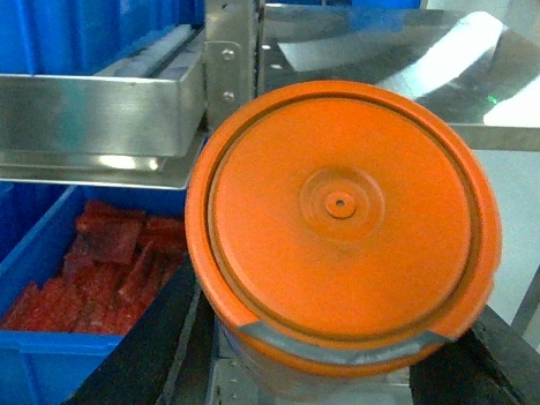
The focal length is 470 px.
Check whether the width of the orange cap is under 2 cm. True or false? false
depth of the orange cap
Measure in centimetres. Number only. 6.4
